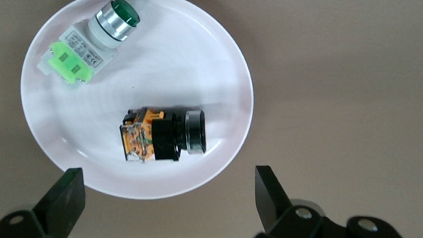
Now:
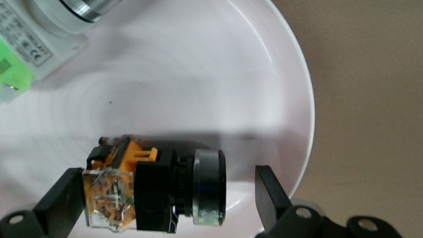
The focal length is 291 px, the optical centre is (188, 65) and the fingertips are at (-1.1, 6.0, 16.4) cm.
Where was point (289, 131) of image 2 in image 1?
[241, 94]
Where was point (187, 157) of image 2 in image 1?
[181, 116]
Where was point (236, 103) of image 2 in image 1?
[208, 80]
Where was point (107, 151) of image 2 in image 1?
[134, 116]
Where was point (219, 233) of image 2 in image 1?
[204, 162]
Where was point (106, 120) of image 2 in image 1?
[131, 98]
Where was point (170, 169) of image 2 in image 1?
[172, 122]
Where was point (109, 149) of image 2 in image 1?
[134, 115]
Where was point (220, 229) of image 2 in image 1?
[205, 158]
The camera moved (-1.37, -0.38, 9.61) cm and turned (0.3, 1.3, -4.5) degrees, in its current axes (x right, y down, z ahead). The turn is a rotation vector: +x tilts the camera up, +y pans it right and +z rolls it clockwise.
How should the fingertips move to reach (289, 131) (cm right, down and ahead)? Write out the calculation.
In image 1: (241, 94)
Lens distortion: small
Corrected for the turn = (241, 94) rotated by (-0.3, -1.3, 4.5) degrees = (232, 99)
Disparity in x = 232 - 289 = -57 px
Pixels from centre = 232 - 188 = 44 px
Depth = (focal length * move right - pixels from centre * move ahead) / disparity = (291 * (-1.37) - 44 * 9.61) / (-57) = (-398.67 - 422.84) / (-57) = -821.51 / (-57) = 14.4 cm
Right of the camera = (x - centre x) * depth / focal length = (289 - 188) * 14.4 / 291 = 5.0 cm
Down from the camera = (y - centre y) * depth / focal length = (131 - 65) * 14.4 / 291 = 3.3 cm
From the fingertips = (right, down, depth) - fingertips = (5.0, 3.3, 14.4) - (-1.1, 6.0, 16.4) = (6.1, -2.7, -2.0) cm
Between the fingers? no
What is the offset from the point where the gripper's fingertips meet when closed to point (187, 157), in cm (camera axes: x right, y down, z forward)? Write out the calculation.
In image 1: (181, 116)
Lens distortion: small
Corrected for the turn = (181, 116) rotated by (-0.3, -1.3, 4.5) degrees = (170, 117)
Disparity in y = 117 - 157 = -40 px
Pixels from centre = 117 - 65 = 52 px
Depth = (focal length * move down - pixels from centre * move ahead) / disparity = (291 * (-0.38) - 52 * 9.61) / (-40) = (-110.58 - 499.72) / (-40) = -610.3 / (-40) = 15.3 cm
Right of the camera = (x - centre x) * depth / focal length = (187 - 188) * 15.3 / 291 = -0.1 cm
Down from the camera = (y - centre y) * depth / focal length = (157 - 65) * 15.3 / 291 = 4.8 cm
From the fingertips = (right, down, depth) - fingertips = (-0.1, 4.8, 15.3) - (-1.1, 6.0, 16.4) = (1.0, -1.2, -1.1) cm
Between the fingers? maybe
